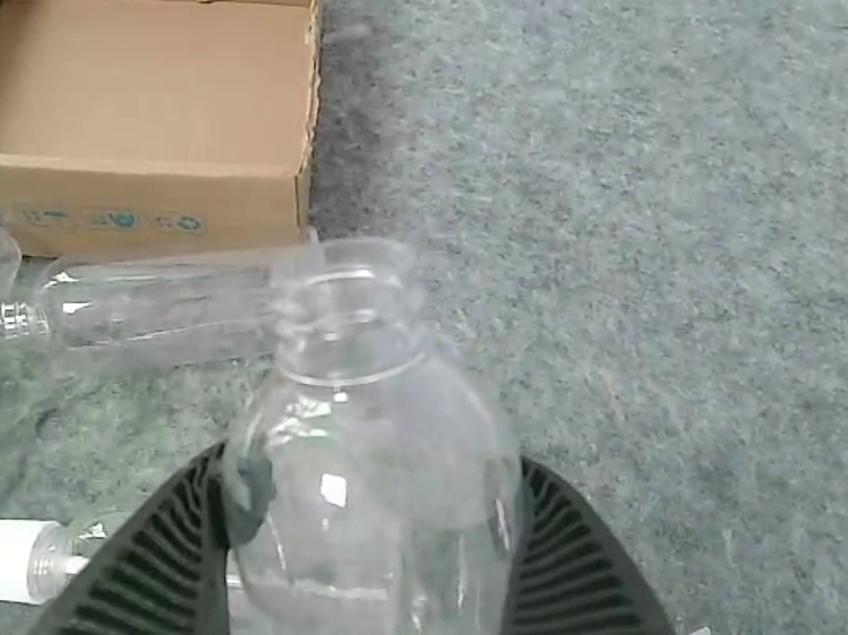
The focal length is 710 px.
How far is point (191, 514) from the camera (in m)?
0.11
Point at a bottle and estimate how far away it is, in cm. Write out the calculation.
Position in the image: (371, 462)
Edges: (225, 482), (520, 482)
Size in pixels = 520 - 225 = 295 px
Physical size ≈ 5.0 cm
Depth = focal length * physical size / size in pixels = 710 * 5.0 / 295 = 12.0 cm
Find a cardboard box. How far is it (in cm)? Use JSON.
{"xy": [98, 109], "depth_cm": 31.7}
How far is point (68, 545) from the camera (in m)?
0.22
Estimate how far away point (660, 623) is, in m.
0.09
